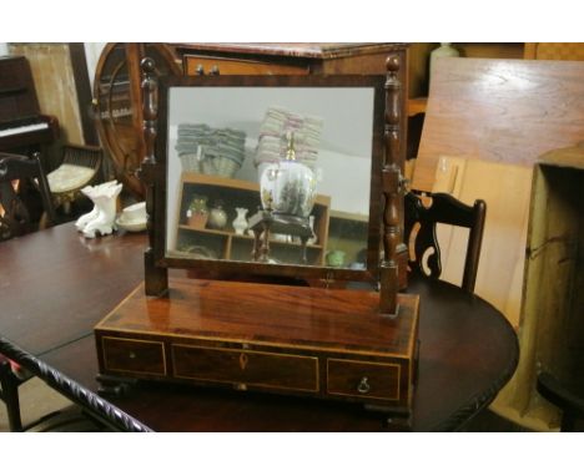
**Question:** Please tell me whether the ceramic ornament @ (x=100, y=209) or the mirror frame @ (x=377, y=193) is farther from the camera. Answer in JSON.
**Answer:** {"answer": "ceramic ornament"}

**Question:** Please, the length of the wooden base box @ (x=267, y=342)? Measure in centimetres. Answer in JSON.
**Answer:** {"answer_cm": 54.7}

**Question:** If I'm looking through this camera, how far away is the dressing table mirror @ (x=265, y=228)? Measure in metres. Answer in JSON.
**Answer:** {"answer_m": 1.817}

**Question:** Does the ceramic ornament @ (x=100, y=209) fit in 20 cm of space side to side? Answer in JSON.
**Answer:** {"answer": true}

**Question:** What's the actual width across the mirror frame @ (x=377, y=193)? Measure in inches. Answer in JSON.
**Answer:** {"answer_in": 17.8}

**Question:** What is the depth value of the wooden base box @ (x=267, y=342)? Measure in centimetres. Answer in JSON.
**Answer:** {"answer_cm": 171.5}

